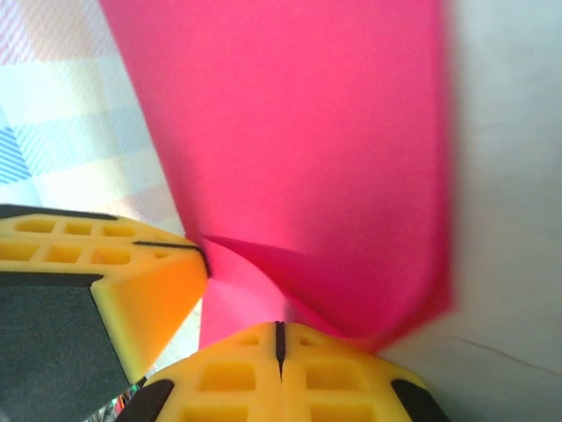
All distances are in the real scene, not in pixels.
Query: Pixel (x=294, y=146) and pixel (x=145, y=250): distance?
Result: 66 millimetres
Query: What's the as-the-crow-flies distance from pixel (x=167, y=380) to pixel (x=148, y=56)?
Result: 85 millimetres
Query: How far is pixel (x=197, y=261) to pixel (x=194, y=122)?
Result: 46 millimetres
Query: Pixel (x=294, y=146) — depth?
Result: 67 millimetres
